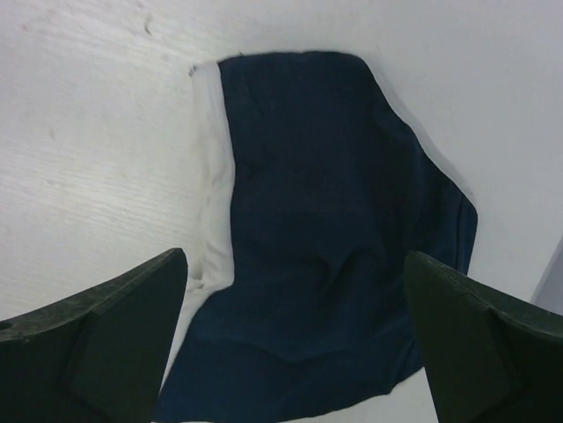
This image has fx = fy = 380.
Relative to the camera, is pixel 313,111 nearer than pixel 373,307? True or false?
true
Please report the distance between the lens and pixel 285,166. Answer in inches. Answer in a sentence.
The camera is separated from pixel 285,166 by 9.4 inches.
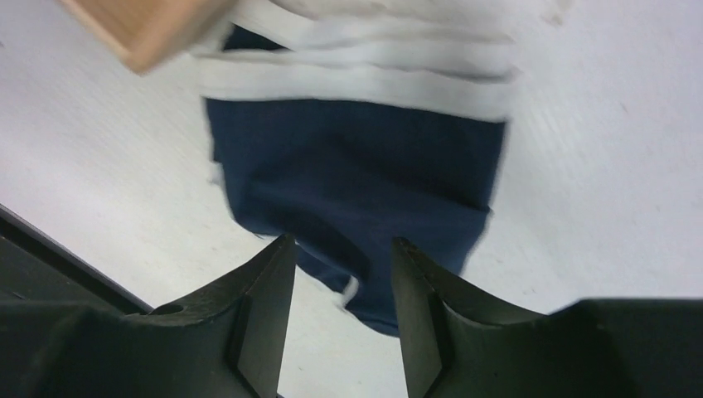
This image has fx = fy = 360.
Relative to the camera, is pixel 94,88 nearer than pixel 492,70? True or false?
false
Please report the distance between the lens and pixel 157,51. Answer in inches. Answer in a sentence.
The camera is separated from pixel 157,51 by 5.0 inches.
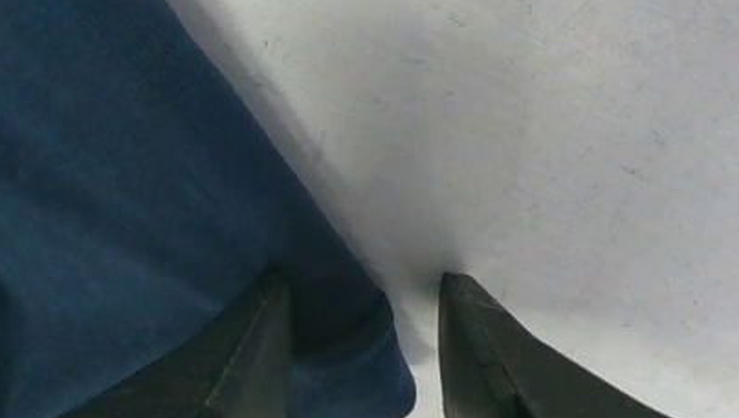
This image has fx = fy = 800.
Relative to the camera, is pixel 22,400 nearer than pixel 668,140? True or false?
false
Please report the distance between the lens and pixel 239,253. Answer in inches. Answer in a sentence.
The camera is separated from pixel 239,253 by 5.6 inches.
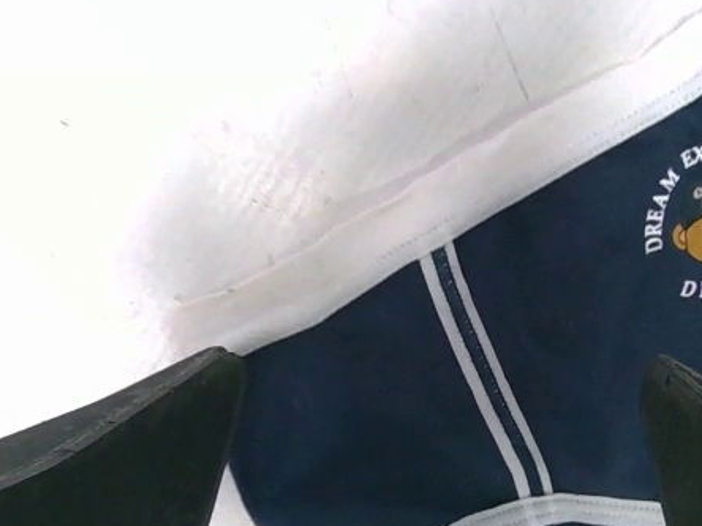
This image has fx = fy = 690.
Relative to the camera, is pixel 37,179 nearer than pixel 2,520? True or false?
false
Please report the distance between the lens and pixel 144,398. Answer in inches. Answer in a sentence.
The camera is separated from pixel 144,398 by 4.5 inches.
